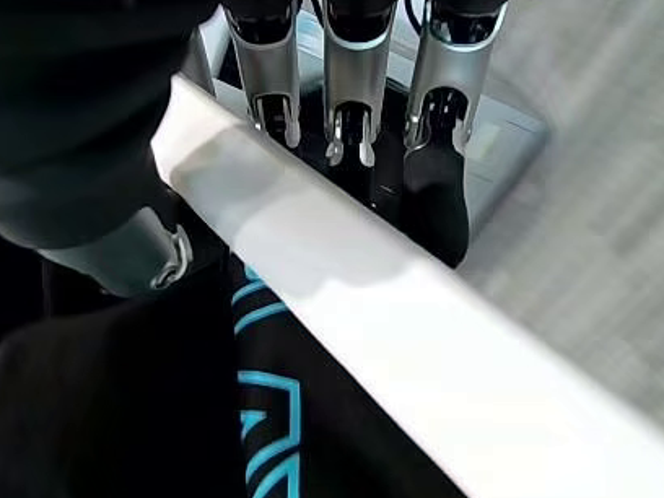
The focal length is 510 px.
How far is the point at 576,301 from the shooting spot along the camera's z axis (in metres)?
0.800

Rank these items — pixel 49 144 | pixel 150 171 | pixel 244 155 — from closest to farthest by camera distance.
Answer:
pixel 49 144 → pixel 150 171 → pixel 244 155

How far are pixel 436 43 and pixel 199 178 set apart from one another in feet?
0.208

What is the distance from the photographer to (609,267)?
2.503 ft

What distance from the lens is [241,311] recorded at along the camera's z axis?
0.117m

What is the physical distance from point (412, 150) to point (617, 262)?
72.7 cm

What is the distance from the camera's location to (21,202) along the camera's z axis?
68mm

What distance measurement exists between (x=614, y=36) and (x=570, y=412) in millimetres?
942

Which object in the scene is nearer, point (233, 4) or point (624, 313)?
point (233, 4)

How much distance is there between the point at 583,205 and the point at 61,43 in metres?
0.879

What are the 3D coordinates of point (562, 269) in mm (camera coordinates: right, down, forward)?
(367, 32, 838)

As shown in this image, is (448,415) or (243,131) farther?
(243,131)

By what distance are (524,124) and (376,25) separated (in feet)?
2.701

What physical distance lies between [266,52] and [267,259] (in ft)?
0.170

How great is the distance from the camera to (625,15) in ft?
2.697

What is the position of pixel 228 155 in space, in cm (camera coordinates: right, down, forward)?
(-2.2, -2.0, 10.7)

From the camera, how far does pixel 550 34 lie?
0.972 metres

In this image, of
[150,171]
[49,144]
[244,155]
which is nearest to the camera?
[49,144]

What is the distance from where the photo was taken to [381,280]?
89 millimetres

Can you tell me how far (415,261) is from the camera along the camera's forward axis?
8.8 cm

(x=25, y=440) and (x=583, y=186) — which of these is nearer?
(x=25, y=440)

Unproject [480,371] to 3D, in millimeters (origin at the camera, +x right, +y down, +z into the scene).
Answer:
(22, 18, 79)

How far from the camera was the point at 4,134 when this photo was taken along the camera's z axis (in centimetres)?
5.9
